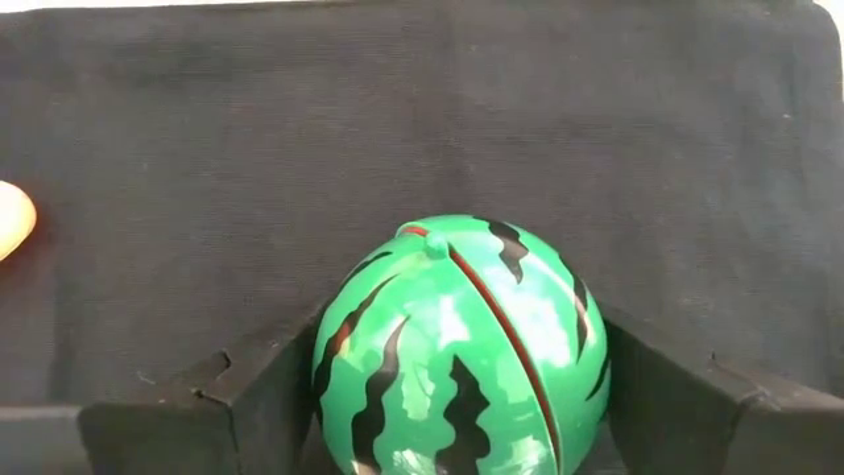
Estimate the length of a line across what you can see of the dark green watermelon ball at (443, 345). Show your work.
Real span ≈ 5.4 cm
Edge pixels: (315, 345), (607, 345)
Span in pixels = 607 - 315 = 292 px
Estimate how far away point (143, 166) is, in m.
0.120
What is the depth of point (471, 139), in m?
0.127
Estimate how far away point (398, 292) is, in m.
0.073
